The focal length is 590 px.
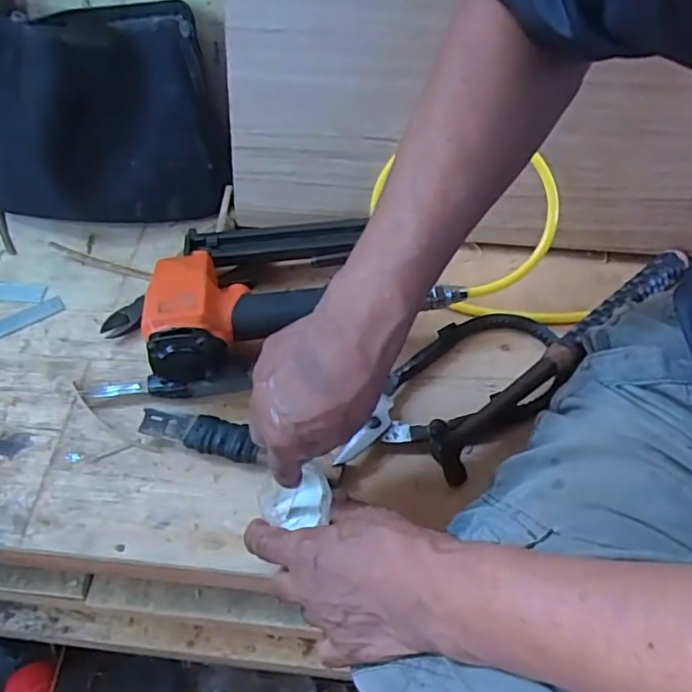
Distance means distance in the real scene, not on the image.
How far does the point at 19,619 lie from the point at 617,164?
2.162ft

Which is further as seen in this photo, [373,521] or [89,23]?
[89,23]

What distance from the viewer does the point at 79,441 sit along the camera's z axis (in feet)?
1.532

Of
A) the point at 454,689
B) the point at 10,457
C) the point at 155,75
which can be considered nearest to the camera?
the point at 454,689

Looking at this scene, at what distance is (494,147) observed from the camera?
32.1cm

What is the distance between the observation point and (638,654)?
225mm

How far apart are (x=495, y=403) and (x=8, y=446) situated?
0.387 meters

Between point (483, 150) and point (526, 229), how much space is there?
0.853 feet

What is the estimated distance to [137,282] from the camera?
1.835ft

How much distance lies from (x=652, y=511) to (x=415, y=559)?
126mm

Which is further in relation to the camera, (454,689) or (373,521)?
(373,521)

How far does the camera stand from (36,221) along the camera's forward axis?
59.0 cm

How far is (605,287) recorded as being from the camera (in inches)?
22.37

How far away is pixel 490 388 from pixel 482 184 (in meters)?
0.215

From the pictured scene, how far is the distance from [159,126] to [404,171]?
32.0 centimetres

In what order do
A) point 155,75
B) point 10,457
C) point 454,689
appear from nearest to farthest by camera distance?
point 454,689 → point 10,457 → point 155,75

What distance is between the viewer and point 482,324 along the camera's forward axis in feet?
1.712

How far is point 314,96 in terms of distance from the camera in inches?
20.47

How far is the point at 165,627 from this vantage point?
0.504 m

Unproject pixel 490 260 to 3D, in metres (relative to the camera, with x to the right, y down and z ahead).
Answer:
(0.138, -0.082, 0.573)

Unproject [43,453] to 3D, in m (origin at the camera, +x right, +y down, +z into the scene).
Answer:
(-0.239, 0.085, 0.461)

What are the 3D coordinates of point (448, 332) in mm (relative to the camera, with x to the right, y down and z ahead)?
(87, -11, 506)

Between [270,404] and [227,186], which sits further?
[227,186]
